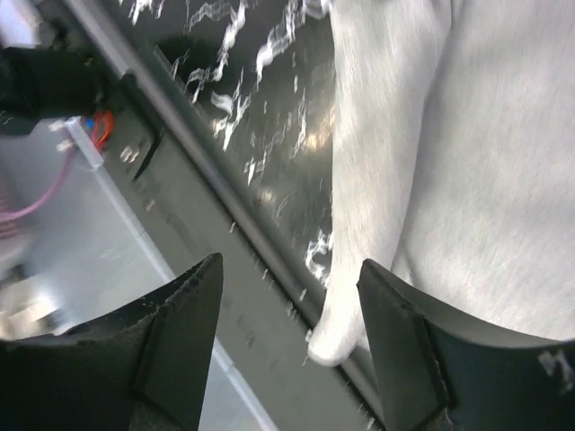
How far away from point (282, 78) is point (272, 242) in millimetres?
129

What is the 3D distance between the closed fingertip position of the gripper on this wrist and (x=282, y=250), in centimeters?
14.0

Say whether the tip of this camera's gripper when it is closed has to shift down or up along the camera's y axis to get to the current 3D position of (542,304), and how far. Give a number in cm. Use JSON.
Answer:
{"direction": "down", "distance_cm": 2.7}

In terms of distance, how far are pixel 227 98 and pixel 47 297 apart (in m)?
0.552

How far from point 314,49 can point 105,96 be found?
222 millimetres

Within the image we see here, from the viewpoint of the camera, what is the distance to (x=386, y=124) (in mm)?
182

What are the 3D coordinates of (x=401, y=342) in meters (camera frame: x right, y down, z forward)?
(0.029, 0.032, 0.091)

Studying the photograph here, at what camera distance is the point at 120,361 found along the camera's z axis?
64mm

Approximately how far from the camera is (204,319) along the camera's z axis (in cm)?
12.1

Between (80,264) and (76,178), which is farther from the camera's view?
(80,264)

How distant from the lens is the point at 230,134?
277mm

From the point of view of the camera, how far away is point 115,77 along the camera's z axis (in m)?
0.325

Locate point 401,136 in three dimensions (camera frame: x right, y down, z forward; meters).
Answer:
(0.057, -0.043, 0.181)

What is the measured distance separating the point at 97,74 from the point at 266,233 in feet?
0.715

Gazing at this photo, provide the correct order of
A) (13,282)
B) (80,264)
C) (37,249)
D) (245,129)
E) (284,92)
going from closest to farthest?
(284,92) → (245,129) → (80,264) → (37,249) → (13,282)

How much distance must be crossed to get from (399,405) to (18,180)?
2.046ft

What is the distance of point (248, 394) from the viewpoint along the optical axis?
0.356 meters

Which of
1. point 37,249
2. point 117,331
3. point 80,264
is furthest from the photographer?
point 37,249

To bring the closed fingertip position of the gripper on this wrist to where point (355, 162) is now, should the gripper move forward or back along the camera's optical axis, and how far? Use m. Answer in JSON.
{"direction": "forward", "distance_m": 0.046}

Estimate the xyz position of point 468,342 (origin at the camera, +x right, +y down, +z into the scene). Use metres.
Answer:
(0.031, 0.022, 0.062)

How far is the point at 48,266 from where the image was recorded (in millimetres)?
559

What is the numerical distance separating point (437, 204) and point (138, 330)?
179 mm

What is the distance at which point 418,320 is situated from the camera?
0.083 m

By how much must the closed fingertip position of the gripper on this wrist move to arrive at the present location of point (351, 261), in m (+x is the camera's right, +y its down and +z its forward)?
(0.038, 0.006, 0.062)

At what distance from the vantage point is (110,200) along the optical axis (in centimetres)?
39.7

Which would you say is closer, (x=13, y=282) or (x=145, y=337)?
(x=145, y=337)
